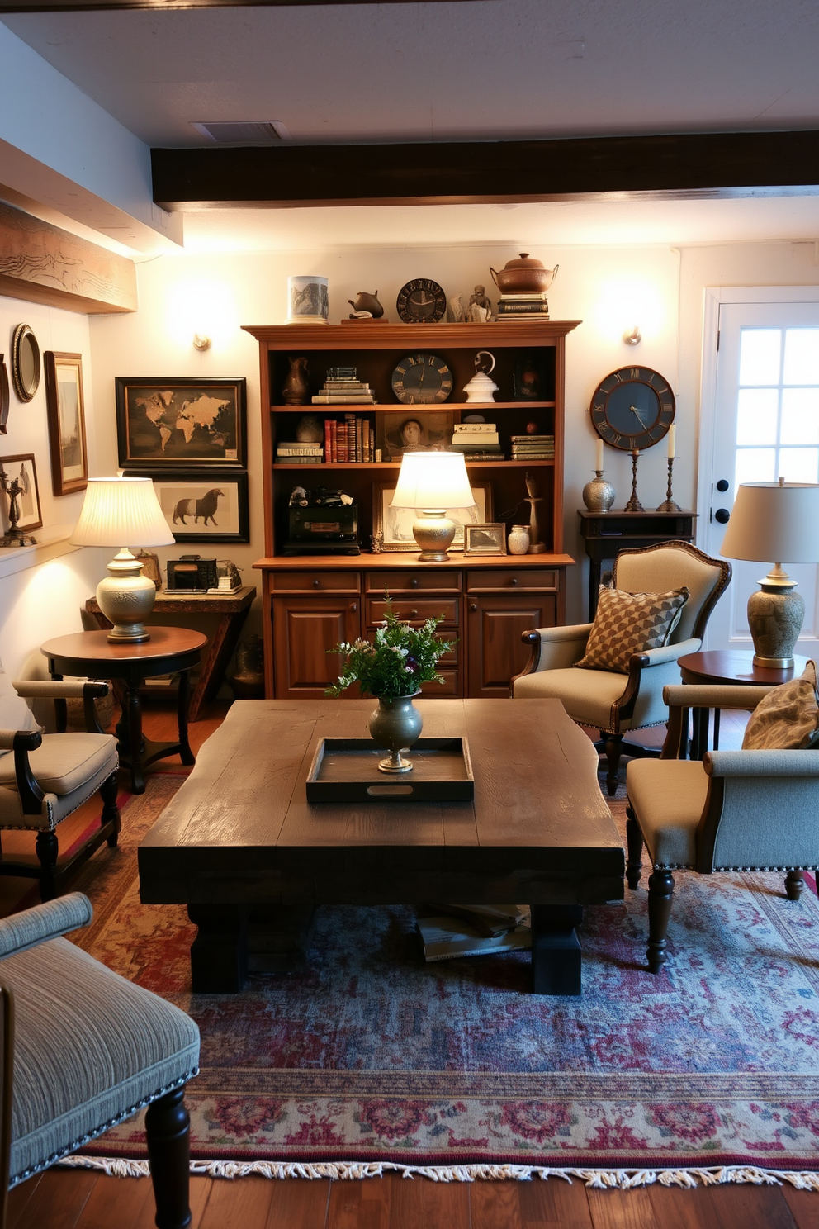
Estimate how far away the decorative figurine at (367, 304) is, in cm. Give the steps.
Edges: (349, 319), (388, 319)
Actual size ≈ 20.4 cm
Apparent size = 388 - 349 = 39 px
Focal length ≈ 1030 px
Distance = focal length * actual size / apparent size = 1030 * 20.4 / 39 = 538.8 cm
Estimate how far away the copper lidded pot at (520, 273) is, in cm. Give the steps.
Edges: (489, 271), (558, 268)
Actual size ≈ 35.4 cm
Apparent size = sqrt((558 - 489)^2 + (271 - 268)^2) = 69 px
Distance = focal length * actual size / apparent size = 1030 * 35.4 / 69 = 528.4 cm
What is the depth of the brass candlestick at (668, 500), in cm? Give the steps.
Edges: (668, 457), (668, 512)
Actual size ≈ 29.9 cm
Apparent size = 512 - 457 = 55 px
Distance = focal length * actual size / apparent size = 1030 * 29.9 / 55 = 559.9 cm
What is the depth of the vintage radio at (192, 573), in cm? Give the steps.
Edges: (166, 573), (216, 573)
Actual size ≈ 27.5 cm
Apparent size = 216 - 166 = 50 px
Distance = focal length * actual size / apparent size = 1030 * 27.5 / 50 = 566.5 cm
